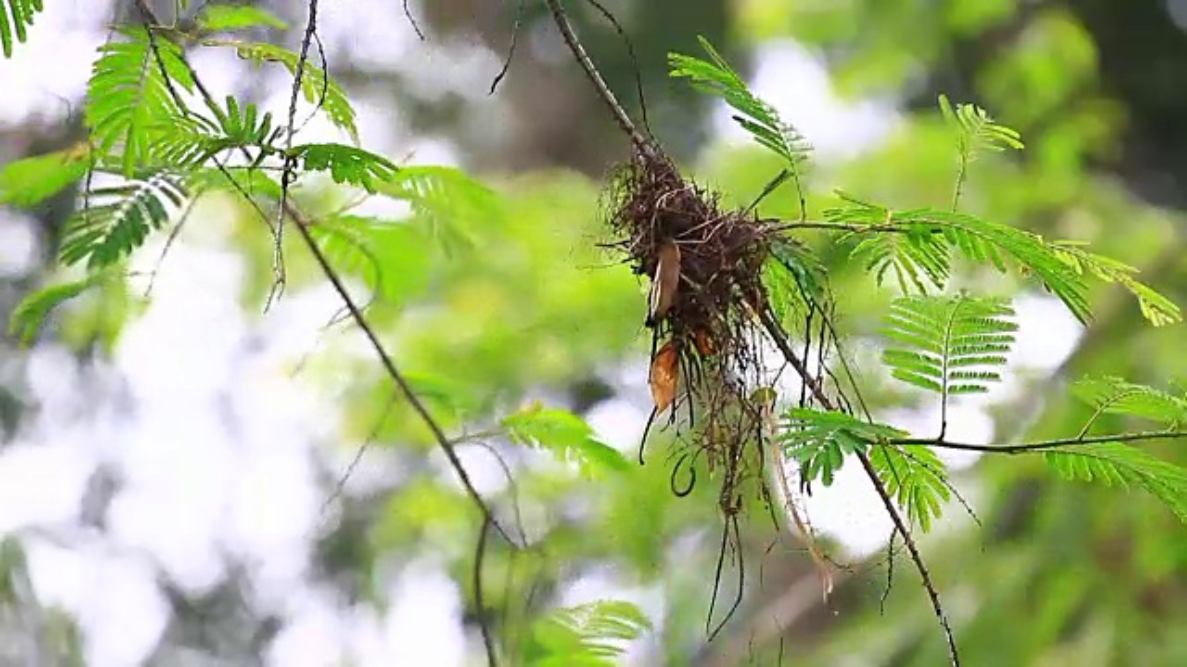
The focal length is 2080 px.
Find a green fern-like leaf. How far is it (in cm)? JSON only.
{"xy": [980, 245], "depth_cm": 99.3}
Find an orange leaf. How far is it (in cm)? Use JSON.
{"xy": [664, 282], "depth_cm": 103.9}
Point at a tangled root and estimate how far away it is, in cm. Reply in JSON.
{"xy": [698, 315], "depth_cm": 106.0}
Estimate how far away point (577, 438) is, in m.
1.38
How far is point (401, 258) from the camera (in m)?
1.45
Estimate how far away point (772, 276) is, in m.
1.09
